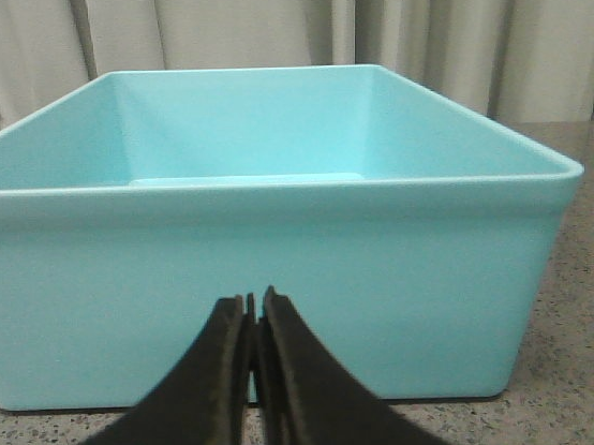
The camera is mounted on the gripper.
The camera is 16.2 cm above the counter.
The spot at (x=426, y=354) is 2.7 cm above the counter.
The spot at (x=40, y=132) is 9.6 cm above the counter.
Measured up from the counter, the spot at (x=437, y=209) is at 9.2 cm.
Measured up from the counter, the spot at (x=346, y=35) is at 11.4 cm.
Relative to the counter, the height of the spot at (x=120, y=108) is 7.4 cm.
